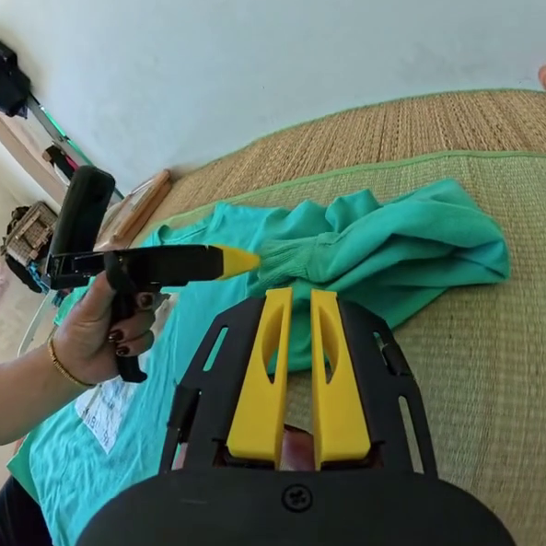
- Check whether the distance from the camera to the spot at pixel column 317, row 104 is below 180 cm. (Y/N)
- Y.
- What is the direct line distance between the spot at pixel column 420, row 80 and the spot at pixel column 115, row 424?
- Around 130.2 cm.
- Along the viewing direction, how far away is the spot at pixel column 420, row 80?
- Around 63.5 cm.
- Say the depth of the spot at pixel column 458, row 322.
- Around 24.6 cm.
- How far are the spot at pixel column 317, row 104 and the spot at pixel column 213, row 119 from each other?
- Around 50.1 cm.
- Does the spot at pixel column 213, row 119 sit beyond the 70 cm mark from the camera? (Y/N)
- Y.
